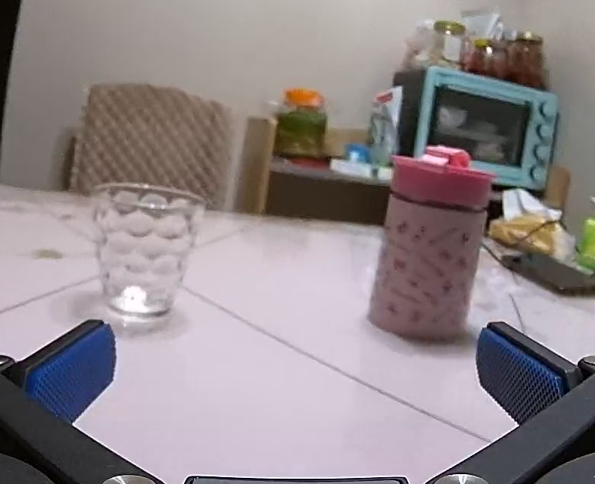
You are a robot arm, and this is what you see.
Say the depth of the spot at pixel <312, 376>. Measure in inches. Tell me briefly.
From the lens, the spot at pixel <312, 376> is about 13.8 inches away.

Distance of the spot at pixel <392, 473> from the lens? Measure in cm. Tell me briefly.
In camera coordinates, the spot at pixel <392, 473> has a depth of 25.4 centimeters.

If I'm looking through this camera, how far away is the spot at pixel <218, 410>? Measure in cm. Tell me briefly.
The z-distance from the camera to the spot at pixel <218, 410> is 29.1 centimeters.

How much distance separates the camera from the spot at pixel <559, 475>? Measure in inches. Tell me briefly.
Measured from the camera, the spot at pixel <559, 475> is 2.5 inches away.

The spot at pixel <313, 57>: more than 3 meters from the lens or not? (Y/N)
N.

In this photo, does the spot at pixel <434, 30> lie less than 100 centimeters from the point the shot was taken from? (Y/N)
N.

